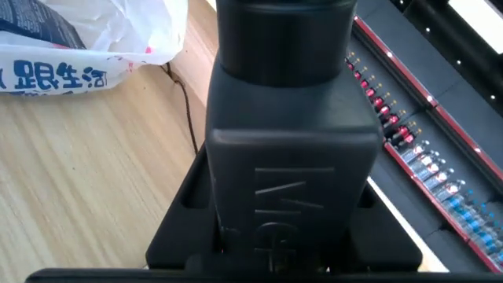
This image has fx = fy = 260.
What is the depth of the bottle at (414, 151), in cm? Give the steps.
Actual size: about 19.8 cm
Edge pixels: (403, 159), (429, 142)
Apparent size = sqrt((429 - 403)^2 + (159 - 142)^2) = 31 px
Distance from the camera = focal length * actual size / apparent size = 260 * 19.8 / 31 = 166.1 cm
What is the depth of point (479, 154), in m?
1.594
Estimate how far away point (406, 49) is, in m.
1.741
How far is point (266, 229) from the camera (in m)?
0.072
